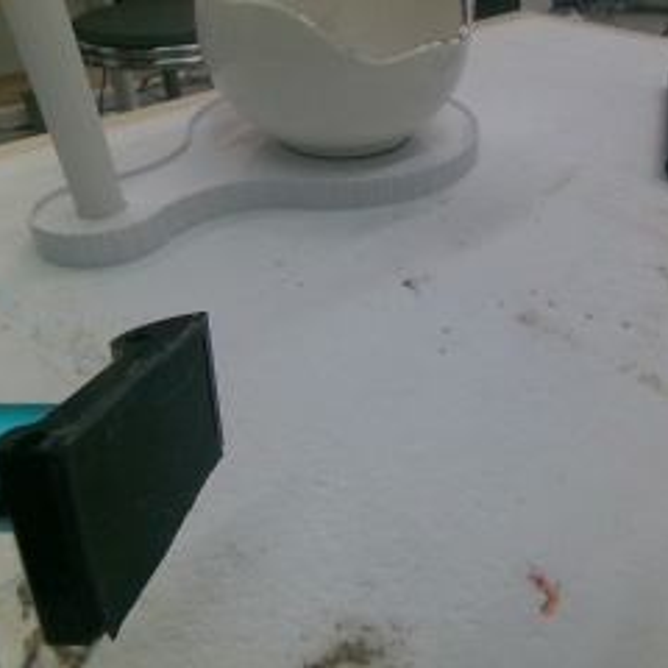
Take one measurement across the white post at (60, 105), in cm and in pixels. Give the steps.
Real size ≈ 1.9 cm
Edge pixels: (43, 112), (90, 96)
Size in pixels = √((90 − 43)² + (112 − 96)²) = 50 px
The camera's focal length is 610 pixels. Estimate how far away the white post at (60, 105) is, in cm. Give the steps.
Distance from the camera = focal length × real size ÷ size in pixels = 610 × 1.9 ÷ 50 = 23.2 cm
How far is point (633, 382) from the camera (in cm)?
21.1
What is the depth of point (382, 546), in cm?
15.8
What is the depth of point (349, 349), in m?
0.218
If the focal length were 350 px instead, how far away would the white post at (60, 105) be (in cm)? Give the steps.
Distance from the camera = focal length × real size ÷ size in pixels = 350 × 1.9 ÷ 50 = 13.3 cm
